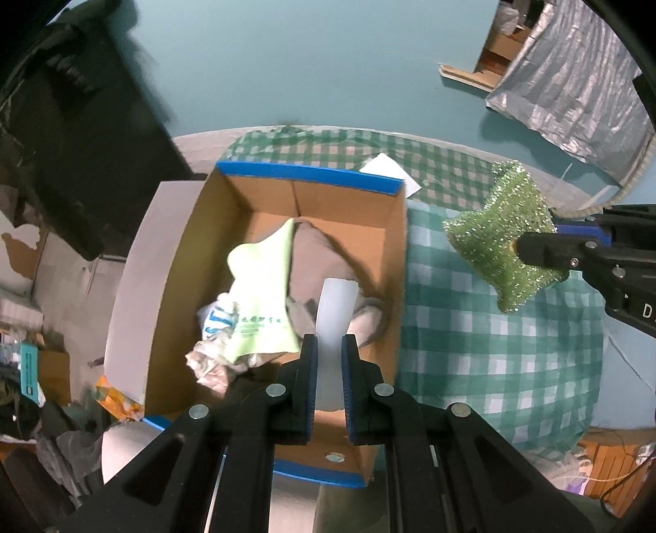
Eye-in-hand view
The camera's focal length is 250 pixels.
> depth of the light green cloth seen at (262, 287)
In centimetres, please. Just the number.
26.0
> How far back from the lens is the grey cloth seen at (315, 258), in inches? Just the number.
10.3
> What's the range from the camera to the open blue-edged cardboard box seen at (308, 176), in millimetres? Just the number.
267
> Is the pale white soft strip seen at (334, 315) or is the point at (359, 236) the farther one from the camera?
point at (359, 236)
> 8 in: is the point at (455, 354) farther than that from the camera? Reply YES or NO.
YES
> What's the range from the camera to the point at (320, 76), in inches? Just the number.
23.0
